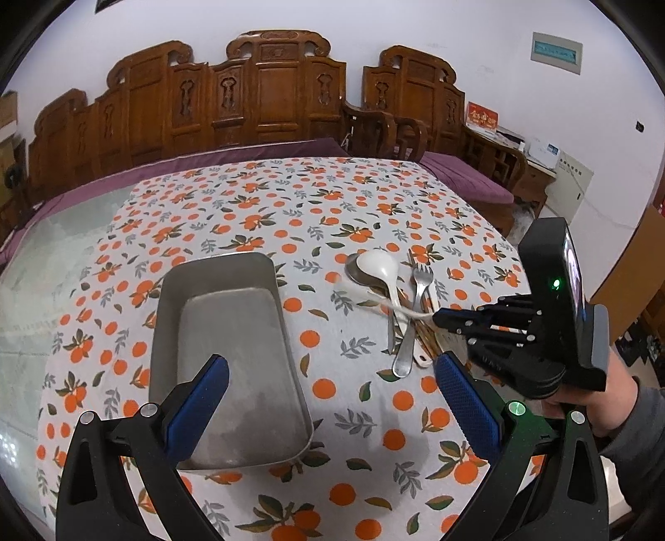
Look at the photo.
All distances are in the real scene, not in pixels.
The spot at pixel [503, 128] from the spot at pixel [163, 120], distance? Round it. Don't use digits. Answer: Two hundred fourteen centimetres
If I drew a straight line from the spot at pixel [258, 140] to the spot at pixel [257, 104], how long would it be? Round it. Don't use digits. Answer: Nineteen centimetres
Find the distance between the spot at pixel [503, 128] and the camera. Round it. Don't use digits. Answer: One hundred twenty-eight centimetres
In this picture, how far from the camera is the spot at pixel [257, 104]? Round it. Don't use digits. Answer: Ninety-nine centimetres
